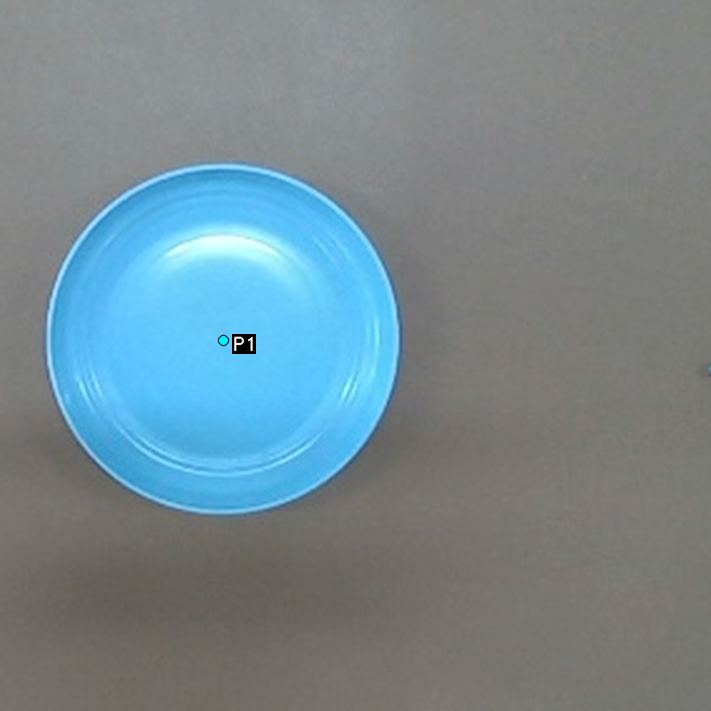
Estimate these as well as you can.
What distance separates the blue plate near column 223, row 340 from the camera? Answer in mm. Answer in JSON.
{"estimate_mm": 561}
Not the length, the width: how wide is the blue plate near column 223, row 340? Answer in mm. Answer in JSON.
{"estimate_mm": 199}
